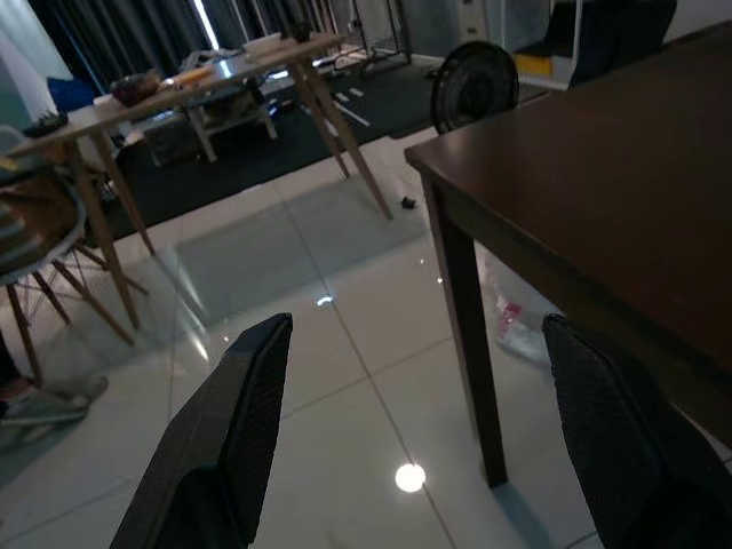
Between the surface at 715,371 and the surface at 366,531, the one that comes first in depth is the surface at 715,371.
The camera sees the surface at 487,82 at a depth of 1.337 meters.
The surface at 320,47 has a depth from the camera of 1.447 meters.
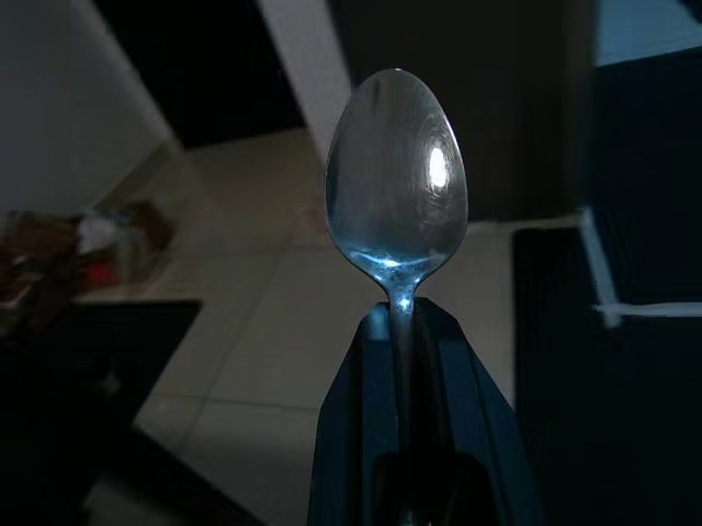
Between the surface at 369,382 and the surface at 375,98, the one that comes first in depth is the surface at 369,382.
The camera sees the surface at 346,121 at a depth of 0.131 meters.
The surface at 546,25 has a depth from the camera of 0.835 meters.
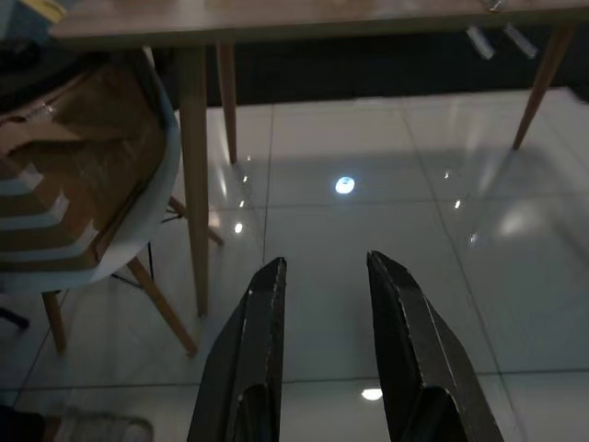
Between the surface at 552,304 and the surface at 91,65, the one that comes first in depth is the surface at 91,65.
The camera sees the surface at 490,302 at a depth of 0.924 meters.
The surface at 138,101 has a depth from the camera of 0.616 meters.
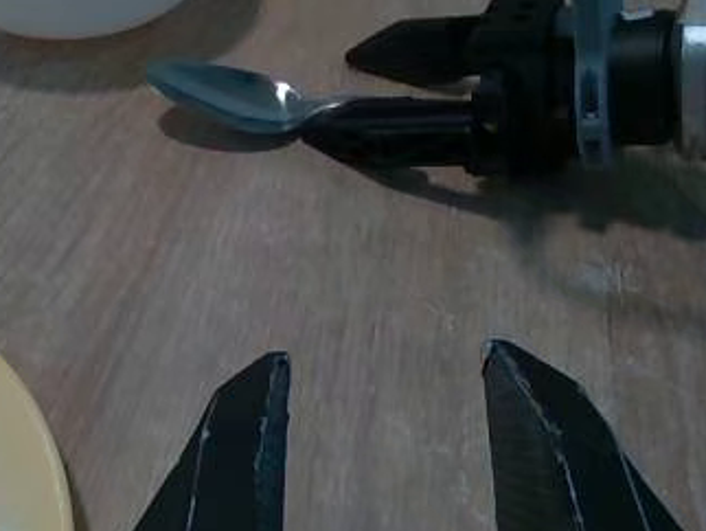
Between the surface at 599,132 and the surface at 354,499, the one that comes first in depth is the surface at 354,499.
The camera sees the surface at 9,154 at a depth of 0.328 meters.
The surface at 123,277 has a depth from the camera of 0.290 meters.
